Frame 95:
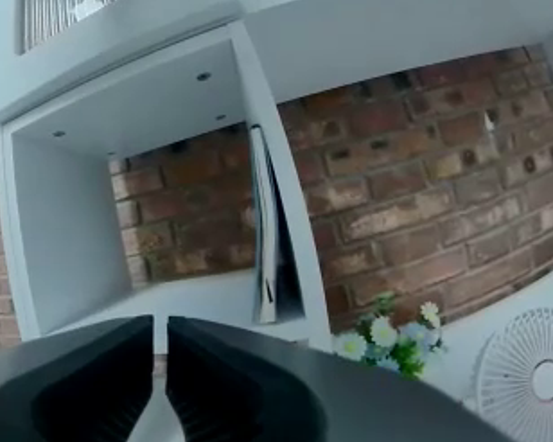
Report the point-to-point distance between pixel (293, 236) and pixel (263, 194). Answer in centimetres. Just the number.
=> 3.7
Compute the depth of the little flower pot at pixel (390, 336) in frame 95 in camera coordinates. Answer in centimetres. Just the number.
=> 35.1
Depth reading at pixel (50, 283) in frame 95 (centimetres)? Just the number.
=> 22.7
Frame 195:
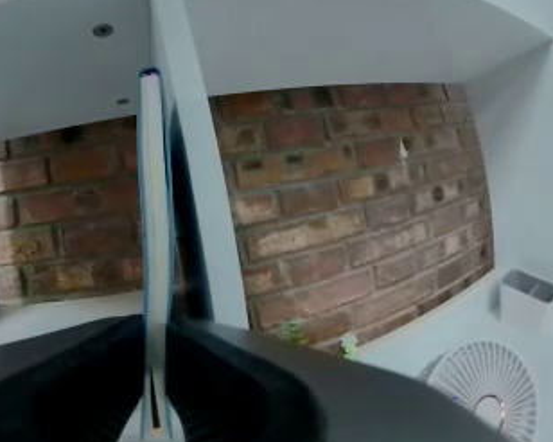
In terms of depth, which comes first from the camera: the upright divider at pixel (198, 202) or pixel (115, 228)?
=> upright divider at pixel (198, 202)
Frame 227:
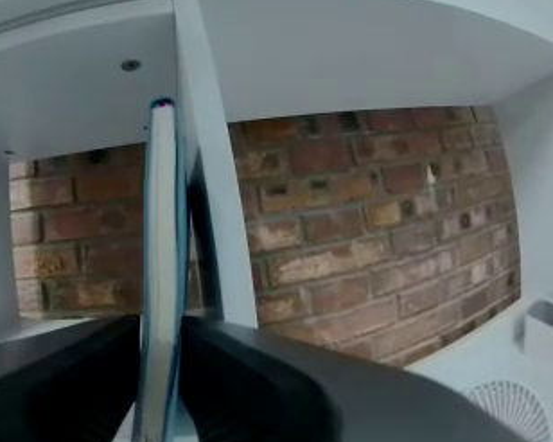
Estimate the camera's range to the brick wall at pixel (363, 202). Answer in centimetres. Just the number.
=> 51.6
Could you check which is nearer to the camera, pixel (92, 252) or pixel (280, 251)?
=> pixel (92, 252)
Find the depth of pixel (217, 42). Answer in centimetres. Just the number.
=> 18.4
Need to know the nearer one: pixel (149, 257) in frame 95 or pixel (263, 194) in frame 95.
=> pixel (263, 194) in frame 95
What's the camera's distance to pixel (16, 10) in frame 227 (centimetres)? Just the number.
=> 7.9
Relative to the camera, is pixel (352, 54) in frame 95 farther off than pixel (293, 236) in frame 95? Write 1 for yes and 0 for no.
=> 1
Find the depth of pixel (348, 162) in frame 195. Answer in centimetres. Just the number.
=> 52.9
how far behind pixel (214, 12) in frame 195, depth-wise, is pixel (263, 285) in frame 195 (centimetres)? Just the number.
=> 28.2
